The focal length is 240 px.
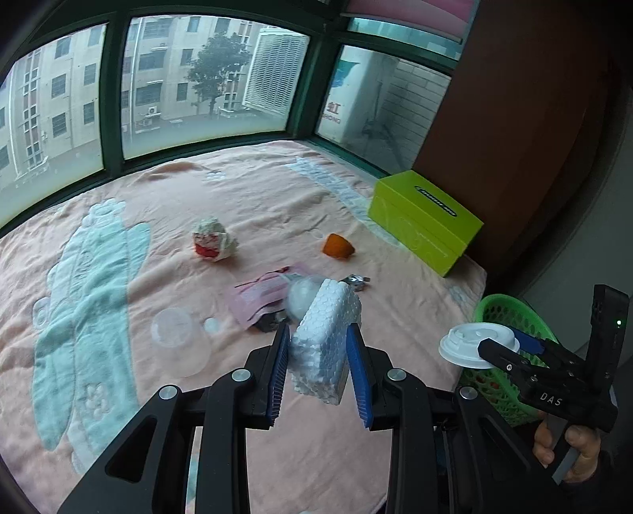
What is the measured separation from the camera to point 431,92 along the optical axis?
0.861m

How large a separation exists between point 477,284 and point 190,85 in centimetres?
81.7

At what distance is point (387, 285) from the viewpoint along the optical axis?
364 mm

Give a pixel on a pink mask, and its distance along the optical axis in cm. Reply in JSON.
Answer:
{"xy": [260, 297], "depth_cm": 26.9}

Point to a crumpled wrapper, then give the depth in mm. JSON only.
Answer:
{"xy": [213, 239], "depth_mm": 286}

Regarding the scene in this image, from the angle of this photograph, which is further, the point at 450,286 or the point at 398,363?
the point at 450,286

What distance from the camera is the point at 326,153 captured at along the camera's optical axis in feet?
2.428

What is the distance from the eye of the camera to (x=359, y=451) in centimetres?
18.9

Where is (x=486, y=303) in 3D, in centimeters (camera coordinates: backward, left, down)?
(-35.2, -30.2, 6.0)

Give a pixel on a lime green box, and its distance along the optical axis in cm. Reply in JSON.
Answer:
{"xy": [423, 221], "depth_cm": 40.0}

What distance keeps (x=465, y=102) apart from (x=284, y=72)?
550 millimetres

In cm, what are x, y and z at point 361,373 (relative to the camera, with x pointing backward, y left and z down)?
(-8.3, -1.7, 3.8)

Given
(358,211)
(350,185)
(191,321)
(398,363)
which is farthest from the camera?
(350,185)

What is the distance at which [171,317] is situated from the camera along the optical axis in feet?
0.794

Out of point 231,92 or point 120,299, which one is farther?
point 231,92

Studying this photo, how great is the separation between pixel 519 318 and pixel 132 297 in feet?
2.245

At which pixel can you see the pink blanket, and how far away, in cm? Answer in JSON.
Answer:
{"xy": [158, 221], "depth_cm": 34.1}

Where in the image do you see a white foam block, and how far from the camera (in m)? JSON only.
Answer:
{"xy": [325, 336], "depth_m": 0.118}

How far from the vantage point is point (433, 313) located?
34.3cm

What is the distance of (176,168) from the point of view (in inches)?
18.04

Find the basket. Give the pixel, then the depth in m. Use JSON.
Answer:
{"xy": [510, 316], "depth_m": 0.390}

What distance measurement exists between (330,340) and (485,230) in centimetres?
51.4

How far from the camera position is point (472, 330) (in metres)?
0.207
